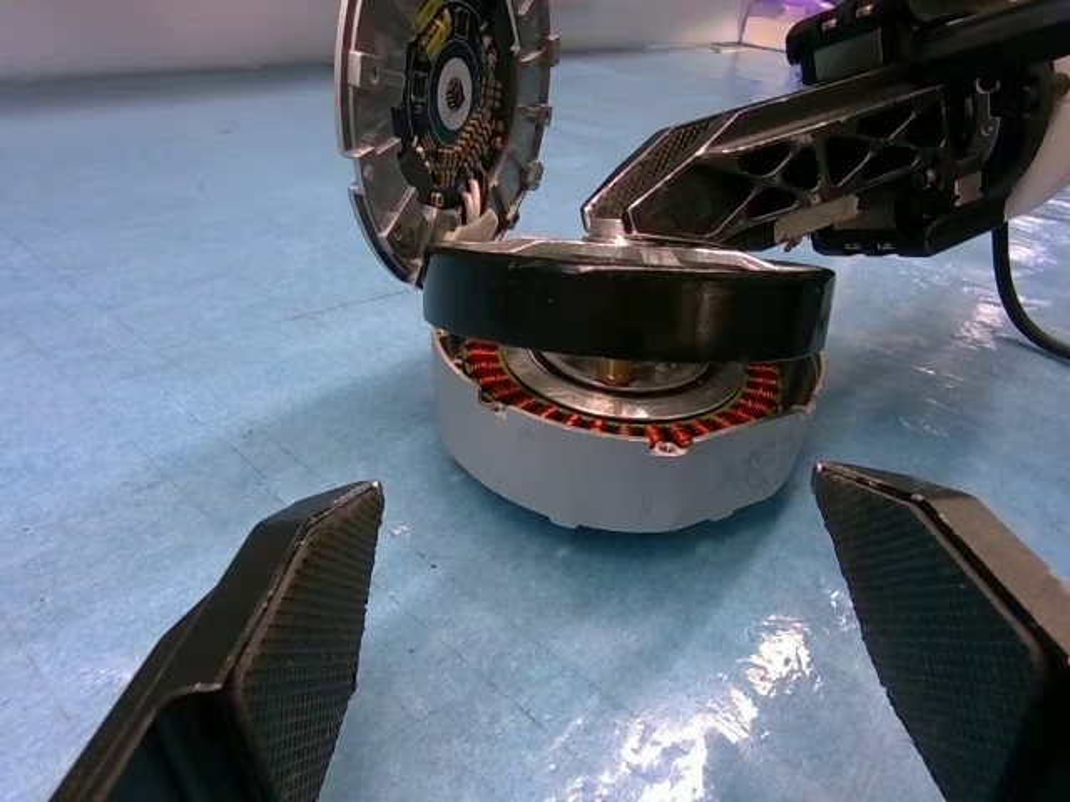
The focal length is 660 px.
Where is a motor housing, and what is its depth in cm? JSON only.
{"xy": [629, 443], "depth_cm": 12.2}
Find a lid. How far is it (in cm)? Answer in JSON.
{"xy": [437, 127], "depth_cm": 15.1}
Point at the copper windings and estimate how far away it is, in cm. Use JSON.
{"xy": [499, 381], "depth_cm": 14.9}
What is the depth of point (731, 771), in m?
0.108
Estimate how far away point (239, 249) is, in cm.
26.2
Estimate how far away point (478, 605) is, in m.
0.131
